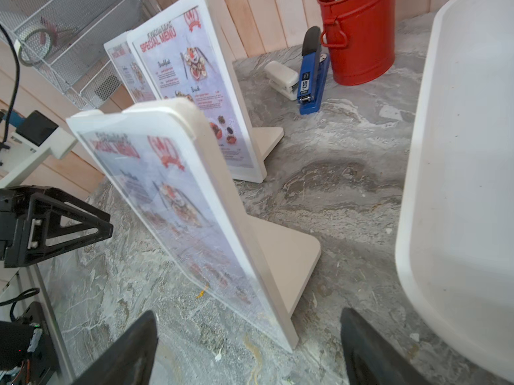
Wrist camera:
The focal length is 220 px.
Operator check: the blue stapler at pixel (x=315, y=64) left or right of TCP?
Looks like right.

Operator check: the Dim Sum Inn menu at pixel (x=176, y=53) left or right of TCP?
Looks like left.

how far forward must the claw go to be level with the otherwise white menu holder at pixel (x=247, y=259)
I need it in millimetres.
37 mm more.

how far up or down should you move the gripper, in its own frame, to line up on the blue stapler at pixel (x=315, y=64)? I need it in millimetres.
It's 107 mm up in the gripper's frame.

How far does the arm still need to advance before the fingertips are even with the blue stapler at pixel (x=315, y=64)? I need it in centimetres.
It's 36.5 cm.

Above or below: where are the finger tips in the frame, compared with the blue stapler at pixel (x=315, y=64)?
The finger tips appear below the blue stapler at pixel (x=315, y=64) in the frame.

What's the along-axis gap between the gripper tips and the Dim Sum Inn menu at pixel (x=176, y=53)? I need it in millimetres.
255 mm along the approach axis.

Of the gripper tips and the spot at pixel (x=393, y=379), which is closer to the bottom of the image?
The spot at pixel (x=393, y=379) is closer to the bottom edge than the gripper tips.

